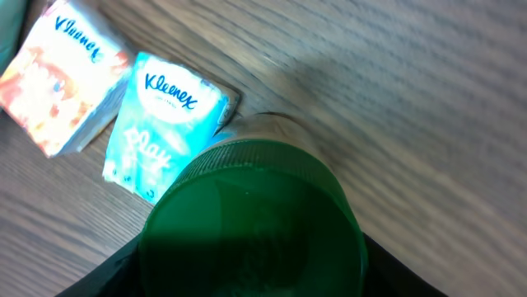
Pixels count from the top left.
On which side of the teal tissue pack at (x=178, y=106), right or left as the camera sees it, should a brace go so it doesn't tip when the gripper pulls it sideways?
(A) right (B) left
A

If the green-lidded jar and the teal tissue pack were slid sideways until both sat on one line of sight from the camera, which would be hidden behind the other, the teal tissue pack or the green-lidded jar?
(A) the green-lidded jar (B) the teal tissue pack
B

A puck slides from the teal tissue pack horizontally toward the left border of the image. Will it go over the image's central vertical line?
(A) no (B) yes
A

